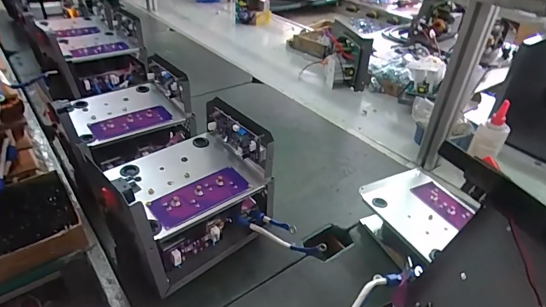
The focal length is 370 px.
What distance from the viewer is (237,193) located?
0.52 meters

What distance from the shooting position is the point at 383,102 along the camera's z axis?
1088 millimetres

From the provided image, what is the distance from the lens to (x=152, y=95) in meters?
0.75

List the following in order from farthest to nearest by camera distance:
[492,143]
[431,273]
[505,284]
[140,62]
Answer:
1. [140,62]
2. [492,143]
3. [431,273]
4. [505,284]

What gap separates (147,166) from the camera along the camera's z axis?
54.5 cm

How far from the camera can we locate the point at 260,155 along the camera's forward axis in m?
0.53

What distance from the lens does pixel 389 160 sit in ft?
2.70

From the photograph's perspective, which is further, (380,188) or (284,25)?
(284,25)

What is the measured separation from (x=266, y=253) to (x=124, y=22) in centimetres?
75.6

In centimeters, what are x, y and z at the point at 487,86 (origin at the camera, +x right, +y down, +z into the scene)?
(76.8, -24.0, 131.9)

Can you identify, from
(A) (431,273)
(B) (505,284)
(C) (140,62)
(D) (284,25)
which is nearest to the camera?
(B) (505,284)

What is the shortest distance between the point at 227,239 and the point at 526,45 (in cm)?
76.9

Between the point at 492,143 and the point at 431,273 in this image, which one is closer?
the point at 431,273

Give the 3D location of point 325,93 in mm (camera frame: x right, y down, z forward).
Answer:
(161, -184, 1133)

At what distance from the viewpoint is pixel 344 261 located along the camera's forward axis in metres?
0.58

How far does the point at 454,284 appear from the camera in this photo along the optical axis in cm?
46.1

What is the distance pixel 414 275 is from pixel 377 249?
0.12 m

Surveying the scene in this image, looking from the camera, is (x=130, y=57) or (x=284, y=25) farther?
(x=284, y=25)

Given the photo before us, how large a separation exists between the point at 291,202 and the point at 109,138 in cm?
33.5

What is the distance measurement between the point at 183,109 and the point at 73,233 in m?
0.29

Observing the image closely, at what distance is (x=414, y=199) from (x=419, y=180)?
0.06 meters

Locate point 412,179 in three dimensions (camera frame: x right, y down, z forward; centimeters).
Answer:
(24.9, 4.7, 65.8)

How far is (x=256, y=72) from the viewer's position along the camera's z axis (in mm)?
1239
